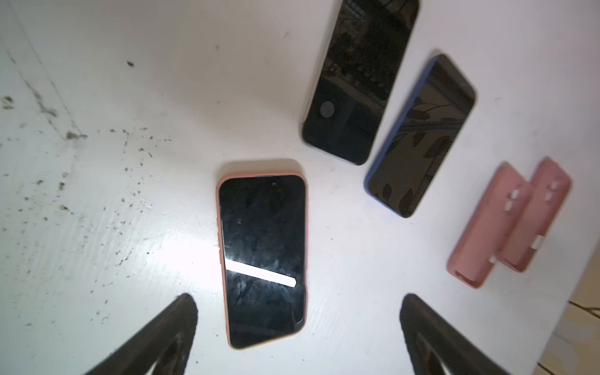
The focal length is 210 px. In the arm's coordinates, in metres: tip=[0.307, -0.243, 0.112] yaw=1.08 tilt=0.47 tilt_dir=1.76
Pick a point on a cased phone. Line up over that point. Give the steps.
Cased phone: at (262, 256)
Where the gripper would land: (258, 234)
Offset right in the picture: about 0.004 m
Offset up in the picture: about -0.020 m
Picture right, in the arm's axes = (cos(yaw), sin(yaw)) = (cos(1.08), sin(1.08)) = (0.471, 0.882)
Picture up, in the arm's axes = (-sin(yaw), cos(yaw)) = (-0.882, 0.471)
Move = offset right * picture right + offset up * picture up = 0.004 * (0.471, 0.882) + (-0.020) * (-0.882, 0.471) = (0.020, -0.006) m
Target = tip + move = (0.307, -0.243) + (0.020, -0.006) = (0.327, -0.249) m
Distance to move = sqrt(0.020^2 + (-0.006)^2) = 0.021 m
Lined up before the move (within 0.02 m)? 0.021 >= 0.02, so no
